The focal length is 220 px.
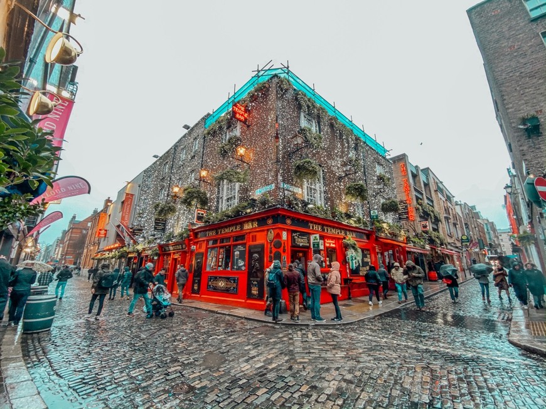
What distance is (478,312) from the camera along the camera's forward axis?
842 cm

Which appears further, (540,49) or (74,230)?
(74,230)

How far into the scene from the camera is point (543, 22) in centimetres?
1092

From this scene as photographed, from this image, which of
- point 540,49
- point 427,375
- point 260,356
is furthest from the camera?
point 540,49

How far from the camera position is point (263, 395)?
319 cm

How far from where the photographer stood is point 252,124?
46.5 feet

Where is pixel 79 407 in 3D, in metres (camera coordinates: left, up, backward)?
(2.58, -2.71, -2.91)

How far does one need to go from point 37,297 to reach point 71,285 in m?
22.1

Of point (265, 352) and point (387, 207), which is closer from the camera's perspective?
point (265, 352)

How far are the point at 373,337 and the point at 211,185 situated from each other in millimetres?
13017

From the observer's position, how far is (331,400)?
303 centimetres

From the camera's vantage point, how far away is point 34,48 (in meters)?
7.82

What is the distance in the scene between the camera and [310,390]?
129 inches

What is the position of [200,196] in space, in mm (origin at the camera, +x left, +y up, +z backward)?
(4491, 506, -13500)

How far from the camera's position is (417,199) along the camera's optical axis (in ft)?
85.8

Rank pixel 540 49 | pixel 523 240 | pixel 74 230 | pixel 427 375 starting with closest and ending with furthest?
pixel 427 375, pixel 540 49, pixel 523 240, pixel 74 230

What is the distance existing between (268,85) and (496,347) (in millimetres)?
15322

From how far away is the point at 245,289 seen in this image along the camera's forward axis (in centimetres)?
1038

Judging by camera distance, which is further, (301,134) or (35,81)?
(301,134)

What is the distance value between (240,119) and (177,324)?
438 inches

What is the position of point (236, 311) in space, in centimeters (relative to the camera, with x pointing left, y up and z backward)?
(152, -444, -902)

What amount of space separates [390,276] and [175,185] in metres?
18.1

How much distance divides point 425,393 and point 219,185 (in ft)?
45.6
